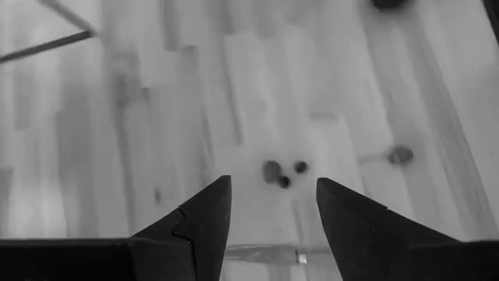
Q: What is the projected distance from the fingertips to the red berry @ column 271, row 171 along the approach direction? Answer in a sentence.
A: The approach-axis offset between the TCP and the red berry @ column 271, row 171 is 175 millimetres.
